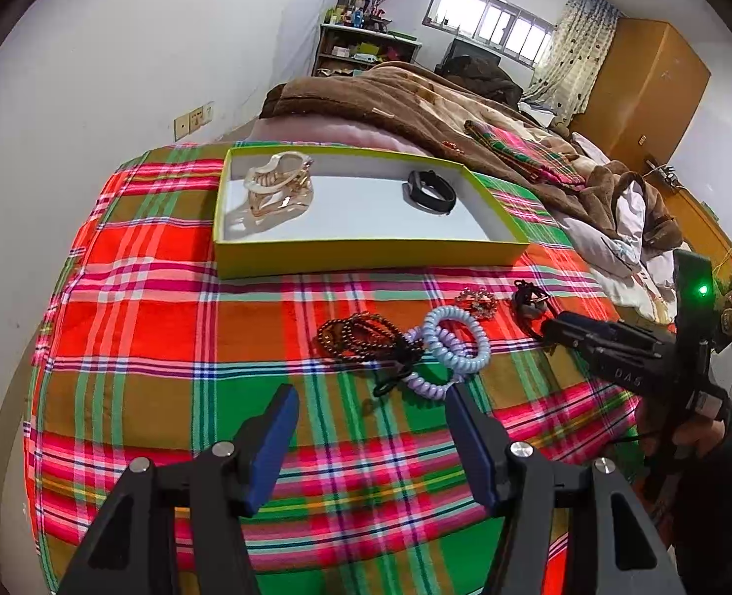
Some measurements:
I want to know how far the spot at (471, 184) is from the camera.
34.0 cm

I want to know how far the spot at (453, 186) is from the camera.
36.0 cm

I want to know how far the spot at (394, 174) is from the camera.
33.4 cm

